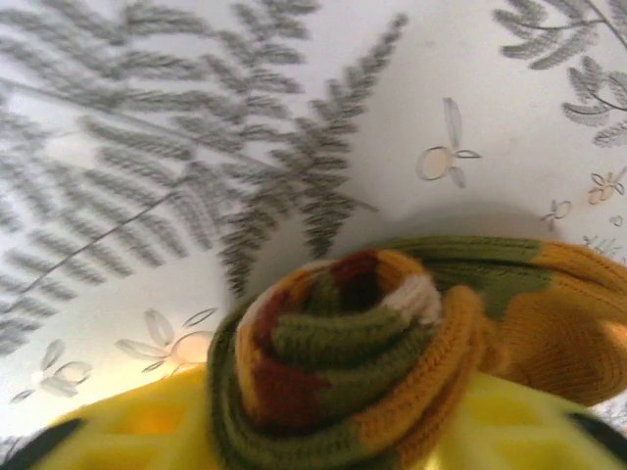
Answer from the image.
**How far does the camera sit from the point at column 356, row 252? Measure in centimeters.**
8.8

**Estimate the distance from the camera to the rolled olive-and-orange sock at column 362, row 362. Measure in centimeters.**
7.0

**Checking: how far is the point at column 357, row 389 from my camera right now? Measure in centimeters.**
6.5

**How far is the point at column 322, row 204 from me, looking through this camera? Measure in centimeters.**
7.8

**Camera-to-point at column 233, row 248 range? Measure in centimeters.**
7.6

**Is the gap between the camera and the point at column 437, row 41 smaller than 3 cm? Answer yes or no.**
No

